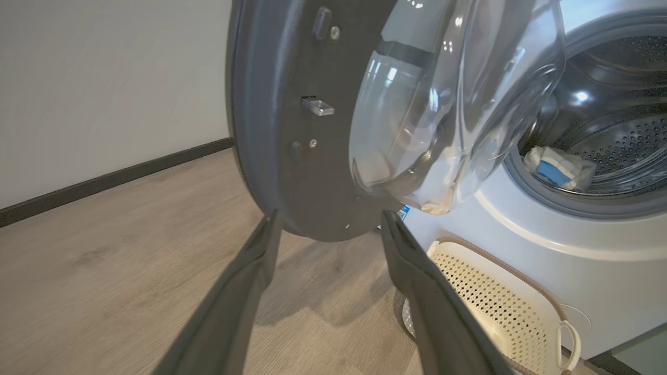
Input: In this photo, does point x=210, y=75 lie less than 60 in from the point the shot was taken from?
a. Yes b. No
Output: a
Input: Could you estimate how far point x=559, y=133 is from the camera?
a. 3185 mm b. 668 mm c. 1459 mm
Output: b
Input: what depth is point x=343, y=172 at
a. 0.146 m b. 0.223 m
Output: b
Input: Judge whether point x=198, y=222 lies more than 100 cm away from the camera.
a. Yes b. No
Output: b
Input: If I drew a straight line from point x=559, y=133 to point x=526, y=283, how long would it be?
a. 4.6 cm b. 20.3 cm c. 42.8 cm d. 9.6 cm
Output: c
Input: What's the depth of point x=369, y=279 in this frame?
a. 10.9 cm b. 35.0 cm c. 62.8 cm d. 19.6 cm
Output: c
